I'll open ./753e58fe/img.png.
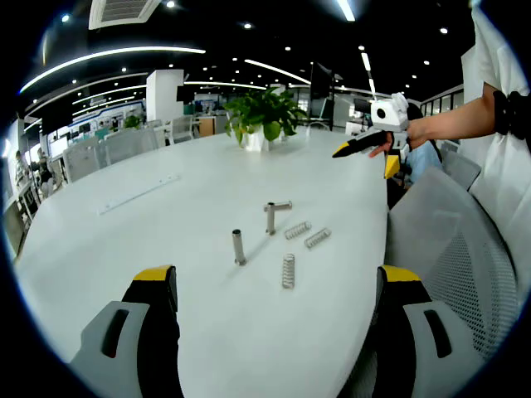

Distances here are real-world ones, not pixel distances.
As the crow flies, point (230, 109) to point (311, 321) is 867 millimetres.
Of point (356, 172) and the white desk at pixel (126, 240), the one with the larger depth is point (356, 172).
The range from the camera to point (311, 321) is 159 millimetres.
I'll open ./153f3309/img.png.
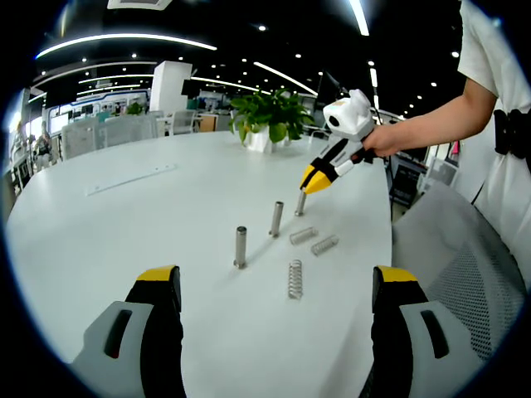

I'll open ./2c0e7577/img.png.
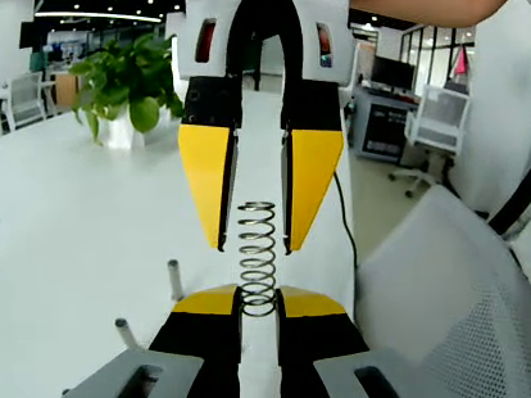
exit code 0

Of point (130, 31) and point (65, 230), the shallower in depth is point (65, 230).
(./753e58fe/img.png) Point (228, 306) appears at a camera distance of 174 millimetres.
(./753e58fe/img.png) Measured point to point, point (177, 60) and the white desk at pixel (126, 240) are 6068 millimetres apart.
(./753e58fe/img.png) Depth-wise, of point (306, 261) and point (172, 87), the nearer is point (306, 261).
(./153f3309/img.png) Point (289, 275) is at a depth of 204 millimetres.
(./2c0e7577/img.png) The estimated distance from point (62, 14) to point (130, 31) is 1821 millimetres.
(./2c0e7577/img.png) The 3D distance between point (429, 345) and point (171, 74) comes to 692 millimetres.
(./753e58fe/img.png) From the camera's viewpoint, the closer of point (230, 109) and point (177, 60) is point (230, 109).
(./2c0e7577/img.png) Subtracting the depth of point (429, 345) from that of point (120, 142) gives 433 millimetres.
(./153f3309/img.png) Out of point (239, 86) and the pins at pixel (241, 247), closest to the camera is the pins at pixel (241, 247).
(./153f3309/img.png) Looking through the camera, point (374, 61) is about 2726 millimetres away.
